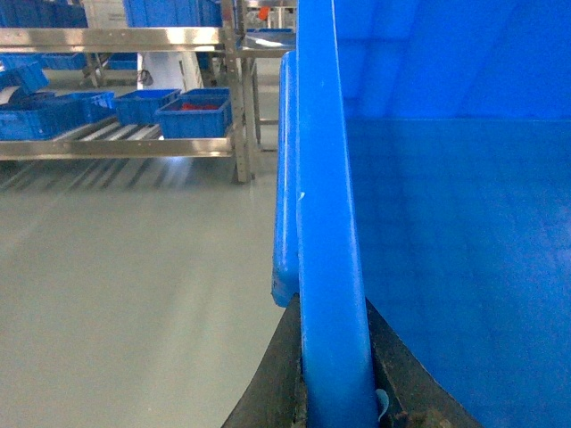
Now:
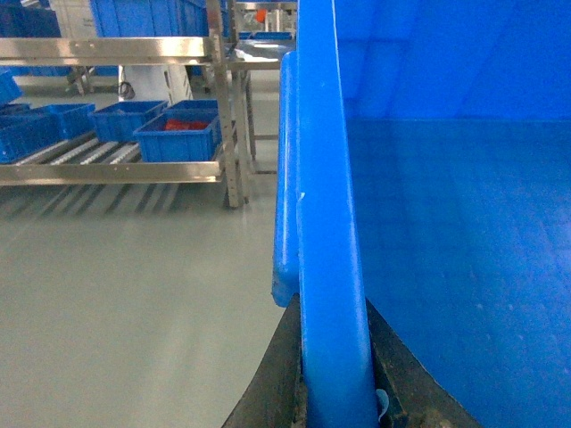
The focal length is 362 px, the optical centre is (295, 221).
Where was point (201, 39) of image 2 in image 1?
[216, 29]
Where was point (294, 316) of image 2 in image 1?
on the gripper
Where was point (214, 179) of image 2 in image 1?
[225, 154]
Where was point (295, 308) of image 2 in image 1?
on the gripper
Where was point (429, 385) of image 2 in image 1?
on the gripper
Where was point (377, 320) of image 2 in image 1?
on the gripper
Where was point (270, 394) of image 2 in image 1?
on the gripper
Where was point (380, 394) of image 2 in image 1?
on the gripper
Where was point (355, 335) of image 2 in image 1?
on the gripper
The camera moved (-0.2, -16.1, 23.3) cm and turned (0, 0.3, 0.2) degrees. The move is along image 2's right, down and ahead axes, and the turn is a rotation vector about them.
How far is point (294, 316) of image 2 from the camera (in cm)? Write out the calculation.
In image 1: it moves with the camera, so can't triangulate
Depth by eye ≈ 8.7 cm
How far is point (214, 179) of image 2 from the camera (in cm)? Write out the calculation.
In image 1: (225, 154)
Lens distortion: small
Without the rotation = (225, 154) rotated by (0, -0.3, -0.2) degrees = (223, 154)
Disparity in y = 154 − 179 = -25 px
Pixels from centre = 154 − 221 = -67 px
Depth = (focal length × move down − pixels from centre × move ahead) ÷ disparity = (362 × (-16.1) − (-67) × 23.3) ÷ (-25) = (-5828.2 − (-1561.1)) ÷ (-25) = -4267.1 ÷ (-25) = 170.7 cm
